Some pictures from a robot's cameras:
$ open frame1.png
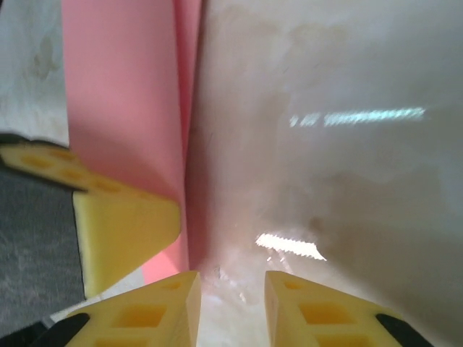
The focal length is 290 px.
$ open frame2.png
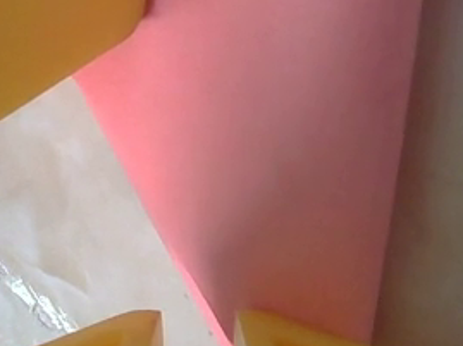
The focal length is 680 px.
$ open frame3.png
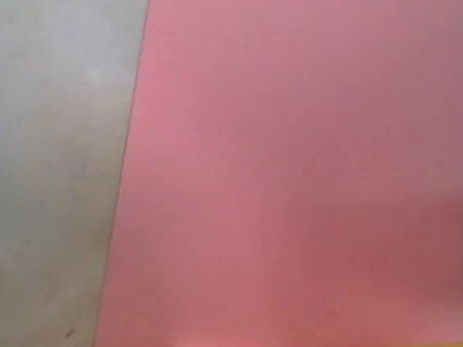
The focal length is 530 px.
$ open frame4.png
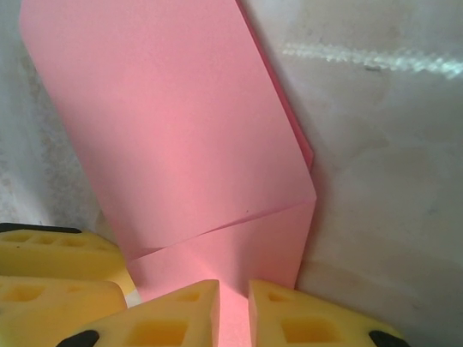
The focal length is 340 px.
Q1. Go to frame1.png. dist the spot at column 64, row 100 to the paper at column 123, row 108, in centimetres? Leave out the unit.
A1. 12.7

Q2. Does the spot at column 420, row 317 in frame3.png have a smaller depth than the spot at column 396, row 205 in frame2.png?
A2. No.

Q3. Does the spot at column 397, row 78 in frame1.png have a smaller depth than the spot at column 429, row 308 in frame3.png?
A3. Yes.

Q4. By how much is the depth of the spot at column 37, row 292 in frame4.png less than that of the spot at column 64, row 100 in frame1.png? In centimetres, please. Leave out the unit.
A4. 10.5

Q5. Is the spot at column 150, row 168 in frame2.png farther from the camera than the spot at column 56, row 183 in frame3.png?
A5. Yes.

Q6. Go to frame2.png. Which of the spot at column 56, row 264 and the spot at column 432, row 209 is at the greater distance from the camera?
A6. spot at column 56, row 264

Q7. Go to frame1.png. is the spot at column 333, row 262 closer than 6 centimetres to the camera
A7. No.

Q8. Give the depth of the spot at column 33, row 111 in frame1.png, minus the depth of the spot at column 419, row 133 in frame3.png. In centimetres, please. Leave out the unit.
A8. 14.6

